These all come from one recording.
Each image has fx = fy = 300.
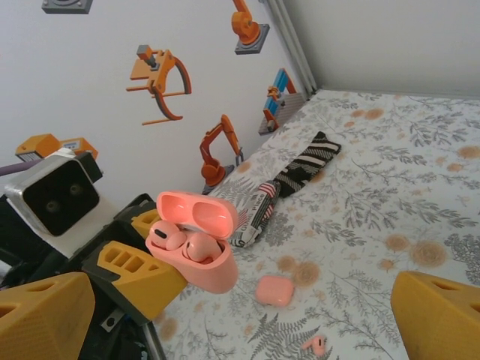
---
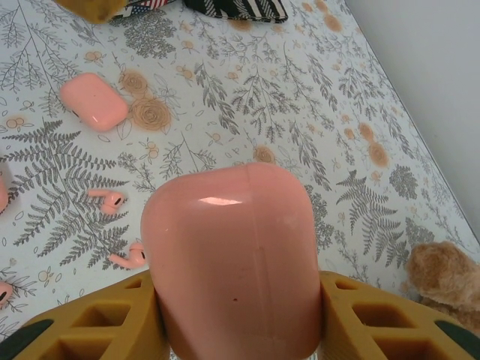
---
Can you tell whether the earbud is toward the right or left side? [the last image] left
